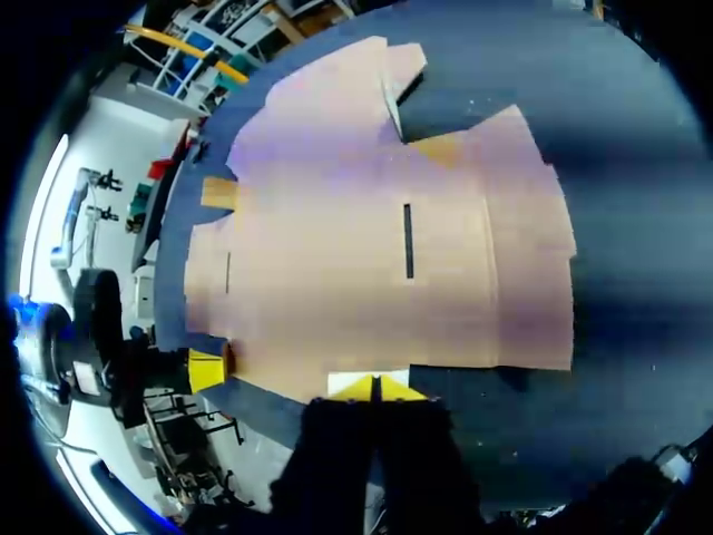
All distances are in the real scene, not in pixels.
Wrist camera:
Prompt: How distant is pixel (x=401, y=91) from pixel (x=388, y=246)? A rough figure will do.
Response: 5 inches

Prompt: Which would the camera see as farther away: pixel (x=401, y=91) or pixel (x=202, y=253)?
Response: pixel (x=202, y=253)

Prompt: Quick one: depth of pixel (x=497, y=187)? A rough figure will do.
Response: 4 inches

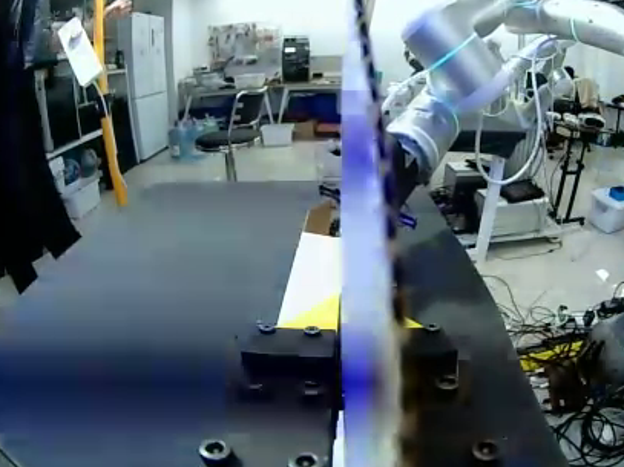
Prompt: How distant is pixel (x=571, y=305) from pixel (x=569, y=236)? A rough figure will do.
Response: 30 inches

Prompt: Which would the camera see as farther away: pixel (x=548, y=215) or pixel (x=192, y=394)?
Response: pixel (x=548, y=215)

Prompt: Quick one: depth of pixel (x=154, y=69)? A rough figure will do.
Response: 140 inches

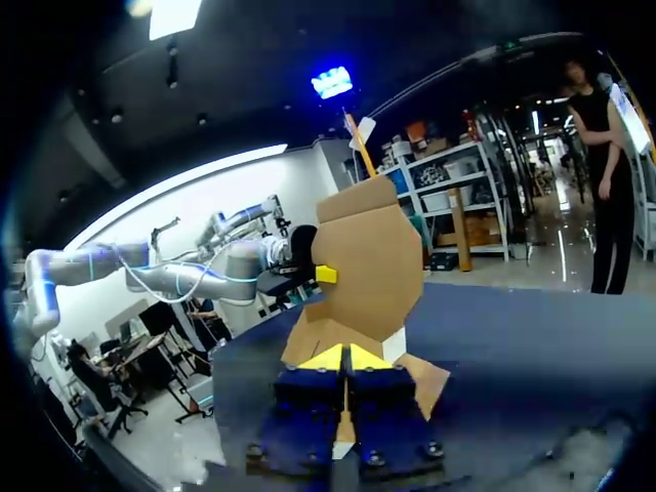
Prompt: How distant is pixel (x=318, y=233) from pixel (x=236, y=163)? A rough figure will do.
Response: 126 inches

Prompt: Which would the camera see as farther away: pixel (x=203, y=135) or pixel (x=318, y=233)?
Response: pixel (x=203, y=135)

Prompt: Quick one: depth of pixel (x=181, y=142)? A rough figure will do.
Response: 88 inches

